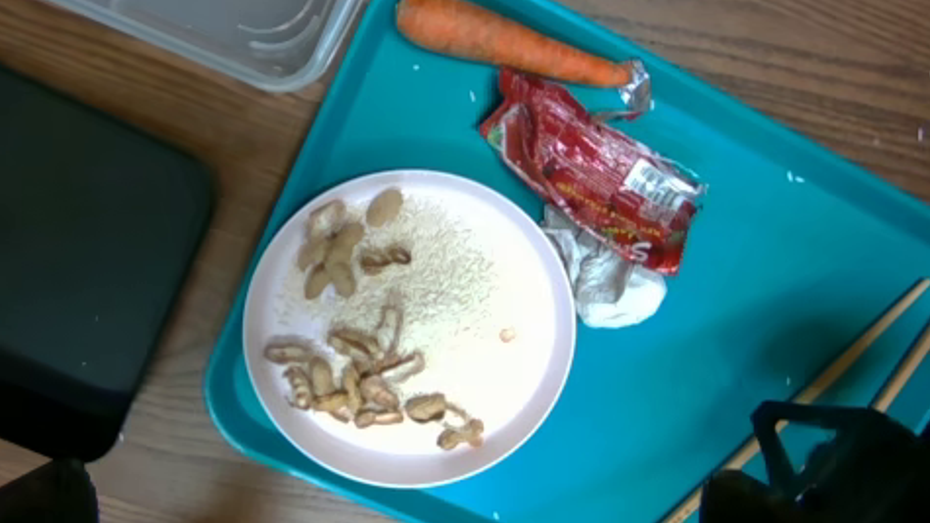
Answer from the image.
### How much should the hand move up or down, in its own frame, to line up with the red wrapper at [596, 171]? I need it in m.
Move 0.032 metres down.

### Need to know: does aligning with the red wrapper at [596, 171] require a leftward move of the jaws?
No.

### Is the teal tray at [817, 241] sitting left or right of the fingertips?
I'm going with right.

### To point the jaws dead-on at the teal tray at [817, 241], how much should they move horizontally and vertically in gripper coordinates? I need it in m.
It's 0.250 metres to the right and 0.079 metres down.

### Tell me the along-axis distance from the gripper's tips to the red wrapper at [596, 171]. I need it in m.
0.264 metres ahead.

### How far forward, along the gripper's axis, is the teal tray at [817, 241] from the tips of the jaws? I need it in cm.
27.6 centimetres in the pointing direction.

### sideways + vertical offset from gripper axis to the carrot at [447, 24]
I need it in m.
Aligning the claw with the carrot at [447, 24] in the tool frame takes 0.024 metres to the right and 0.043 metres up.

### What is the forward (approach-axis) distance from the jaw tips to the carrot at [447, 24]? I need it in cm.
Around 26.9 centimetres forward.

